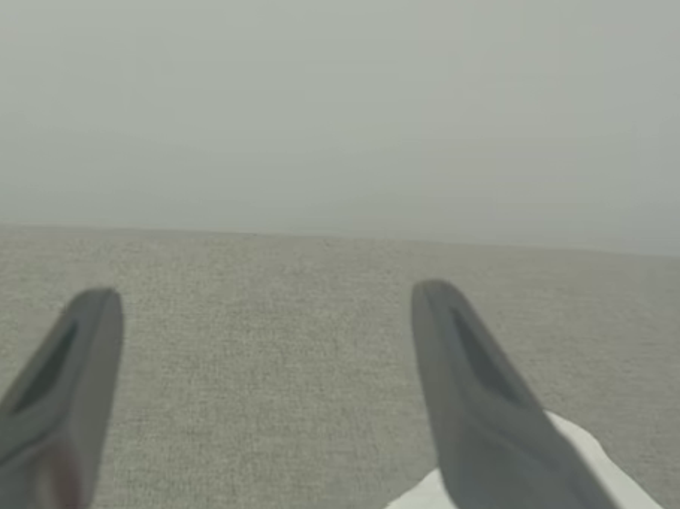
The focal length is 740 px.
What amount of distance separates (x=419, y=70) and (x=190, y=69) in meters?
0.17

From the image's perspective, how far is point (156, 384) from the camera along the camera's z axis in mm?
292

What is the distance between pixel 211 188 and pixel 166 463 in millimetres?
356

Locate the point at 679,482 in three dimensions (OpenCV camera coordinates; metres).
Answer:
(0.128, 0.087, 0.283)

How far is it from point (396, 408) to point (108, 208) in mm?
366

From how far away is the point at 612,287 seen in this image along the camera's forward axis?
0.43m

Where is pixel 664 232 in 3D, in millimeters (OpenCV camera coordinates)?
(291, -20, 677)

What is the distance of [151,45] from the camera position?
1.721ft

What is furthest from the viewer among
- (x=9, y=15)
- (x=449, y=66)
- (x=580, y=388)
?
(x=449, y=66)

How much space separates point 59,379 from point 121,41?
48.7cm

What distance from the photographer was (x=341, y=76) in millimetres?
557

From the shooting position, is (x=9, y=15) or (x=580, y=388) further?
(x=9, y=15)

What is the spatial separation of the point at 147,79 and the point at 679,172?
1.490 ft

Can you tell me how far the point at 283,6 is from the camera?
52.6 centimetres

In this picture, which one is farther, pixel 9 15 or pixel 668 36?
pixel 668 36

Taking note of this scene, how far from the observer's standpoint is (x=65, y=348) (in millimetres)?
87

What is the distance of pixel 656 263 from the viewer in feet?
1.57

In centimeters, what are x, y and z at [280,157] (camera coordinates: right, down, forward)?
(-4.9, -7.8, 58.2)

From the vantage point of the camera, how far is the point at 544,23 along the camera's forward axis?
22.15 inches

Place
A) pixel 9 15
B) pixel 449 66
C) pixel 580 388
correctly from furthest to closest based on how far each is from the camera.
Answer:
pixel 449 66, pixel 9 15, pixel 580 388

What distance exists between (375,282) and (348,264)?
0.02 m

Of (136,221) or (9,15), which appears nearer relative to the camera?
(9,15)

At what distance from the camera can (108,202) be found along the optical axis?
578 mm
